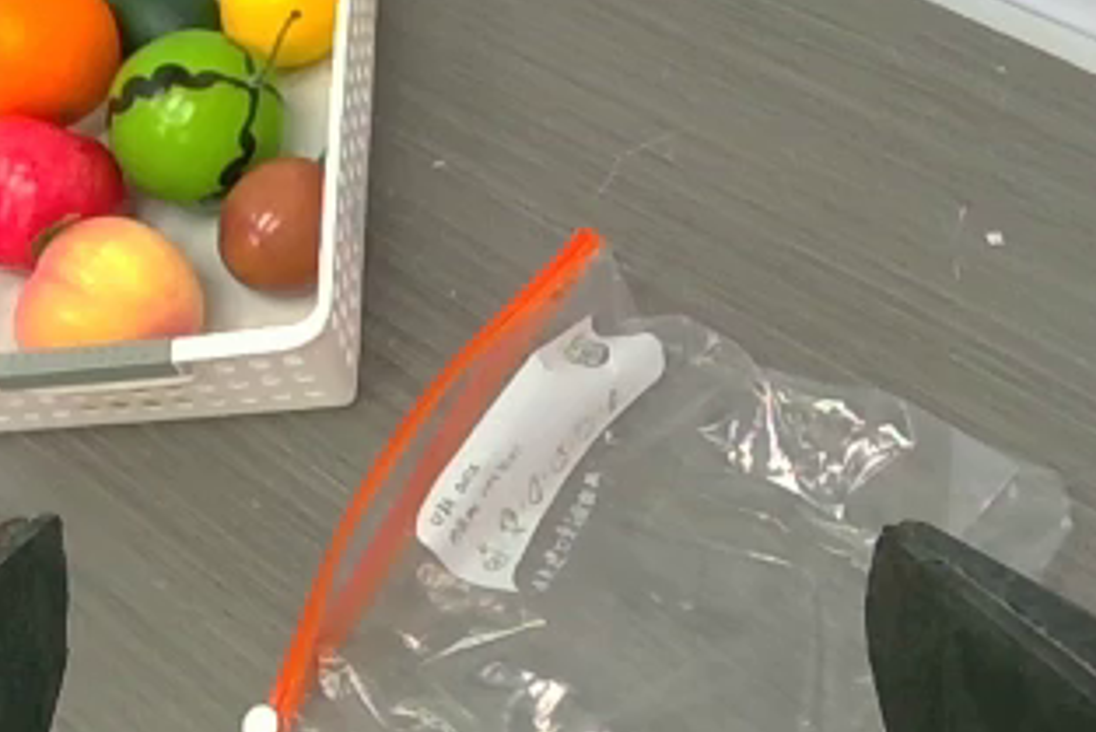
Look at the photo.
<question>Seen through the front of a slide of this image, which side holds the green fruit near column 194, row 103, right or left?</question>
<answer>Left</answer>
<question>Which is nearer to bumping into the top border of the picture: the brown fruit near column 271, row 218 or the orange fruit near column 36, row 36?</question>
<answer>The orange fruit</answer>
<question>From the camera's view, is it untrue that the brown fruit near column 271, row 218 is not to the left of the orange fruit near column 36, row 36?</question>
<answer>No</answer>
